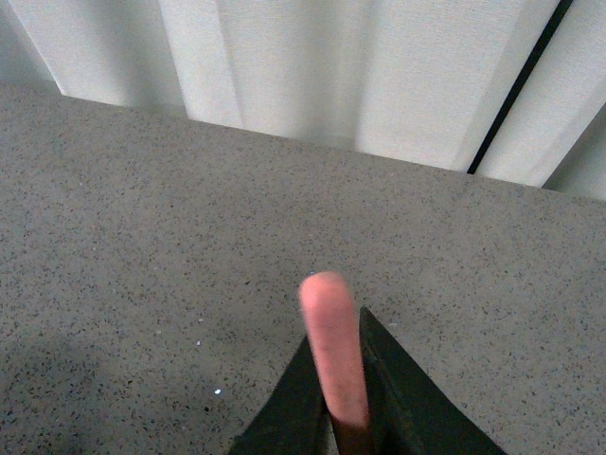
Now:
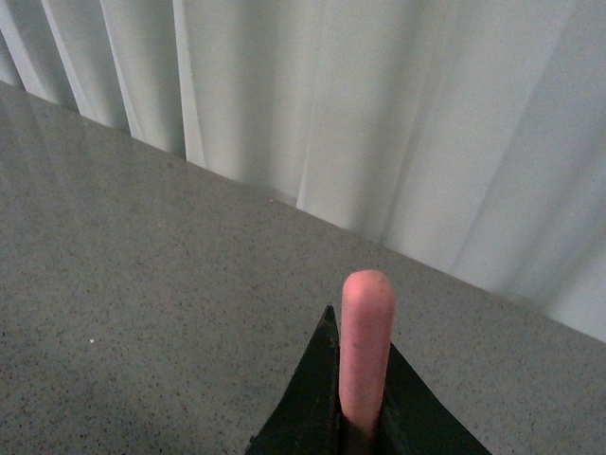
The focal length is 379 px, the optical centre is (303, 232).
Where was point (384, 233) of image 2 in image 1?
[169, 100]
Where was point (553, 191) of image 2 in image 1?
out of view
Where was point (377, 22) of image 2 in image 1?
out of view
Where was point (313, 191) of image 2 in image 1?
[59, 65]
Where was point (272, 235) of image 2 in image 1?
[18, 133]
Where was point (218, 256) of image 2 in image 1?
out of view
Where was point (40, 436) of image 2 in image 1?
out of view
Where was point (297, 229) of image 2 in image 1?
[54, 119]
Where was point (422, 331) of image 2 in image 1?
[196, 197]
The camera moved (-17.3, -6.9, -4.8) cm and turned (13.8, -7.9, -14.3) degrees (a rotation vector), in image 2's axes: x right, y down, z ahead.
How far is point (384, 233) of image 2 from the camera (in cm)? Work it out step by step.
In image 1: (169, 100)
Lens distortion: small
Without the rotation = (169, 100) rotated by (-13.8, 7.9, 14.3) degrees = (253, 178)
Parallax in x = 253 - 384 = -131 px
Pixels from centre = 253 - 303 = -50 px
Depth = (focal length * move right - pixels from centre * move ahead) / parallax = (379 * (-17.3) - (-50) * (-4.8)) / (-131) = (-6556.7 - 240) / (-131) = -6796.7 / (-131) = 51.9 cm
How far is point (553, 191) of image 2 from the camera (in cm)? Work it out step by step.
In image 1: out of view, so can't triangulate
Estimated depth ≈ 36.6 cm
